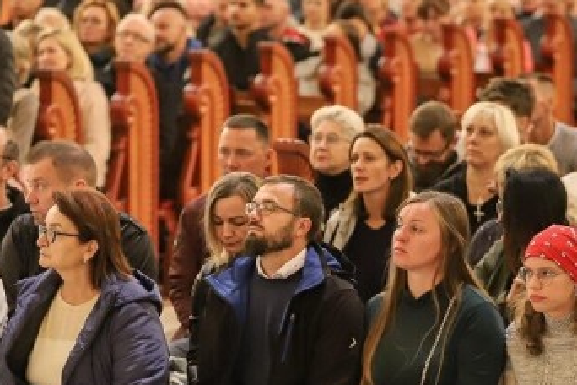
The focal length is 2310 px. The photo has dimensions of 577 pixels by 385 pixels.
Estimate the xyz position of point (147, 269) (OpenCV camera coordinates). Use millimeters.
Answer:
(-417, 227, 6838)

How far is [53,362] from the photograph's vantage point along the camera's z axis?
628 cm

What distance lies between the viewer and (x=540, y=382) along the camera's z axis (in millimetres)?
5896

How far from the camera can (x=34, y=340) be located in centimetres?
633

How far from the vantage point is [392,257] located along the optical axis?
615cm

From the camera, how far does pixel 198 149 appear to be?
34.3 ft

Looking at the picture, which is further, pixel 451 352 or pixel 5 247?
pixel 5 247

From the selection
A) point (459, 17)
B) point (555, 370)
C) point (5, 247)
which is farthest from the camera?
point (459, 17)

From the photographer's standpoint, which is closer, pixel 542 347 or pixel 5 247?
pixel 542 347

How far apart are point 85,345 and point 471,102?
6.48 m

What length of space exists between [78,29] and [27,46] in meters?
0.70

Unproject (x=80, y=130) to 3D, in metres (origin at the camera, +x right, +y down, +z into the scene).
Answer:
(-0.89, -0.26, 9.83)

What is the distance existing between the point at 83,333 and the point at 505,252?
4.13 ft

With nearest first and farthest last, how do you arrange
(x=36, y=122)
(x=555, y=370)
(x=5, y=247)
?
(x=555, y=370)
(x=5, y=247)
(x=36, y=122)

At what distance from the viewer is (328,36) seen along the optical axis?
1179 cm

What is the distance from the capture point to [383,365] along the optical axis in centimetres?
607

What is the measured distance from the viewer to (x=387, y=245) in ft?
23.1

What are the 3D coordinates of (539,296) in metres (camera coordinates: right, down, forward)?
(0.63, 0.26, 5.84)

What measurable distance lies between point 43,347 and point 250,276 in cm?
60

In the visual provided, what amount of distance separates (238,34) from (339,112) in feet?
13.8

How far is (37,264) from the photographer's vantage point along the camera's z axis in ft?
23.0

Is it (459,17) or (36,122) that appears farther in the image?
(459,17)

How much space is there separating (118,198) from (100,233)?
12.5 ft
